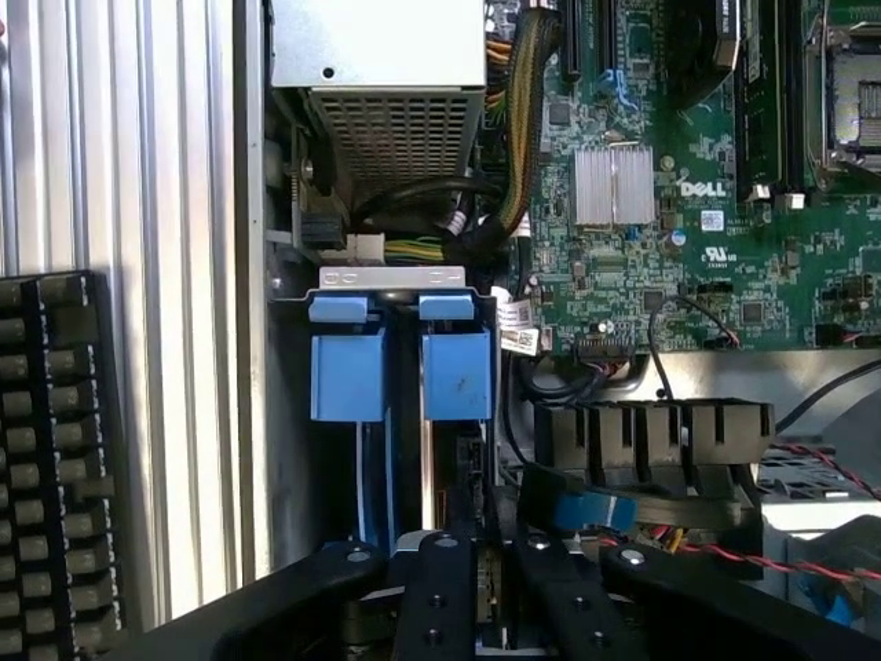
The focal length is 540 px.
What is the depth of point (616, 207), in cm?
30.0
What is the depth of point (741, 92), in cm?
30.5
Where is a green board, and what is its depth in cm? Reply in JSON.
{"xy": [778, 258], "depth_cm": 31.2}
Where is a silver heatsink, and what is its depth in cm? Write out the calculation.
Pixel: (613, 179)
Edge pixels: (570, 189), (653, 186)
Span in pixels = √((653 − 570)² + (189 − 186)²) = 83 px
Real span ≈ 4.6 cm
Distance = focal length × real span / span in pixels = 540 × 4.6 / 83 = 29.9 cm
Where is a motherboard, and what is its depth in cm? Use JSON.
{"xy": [683, 189], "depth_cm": 31.0}
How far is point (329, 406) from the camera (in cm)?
16.5
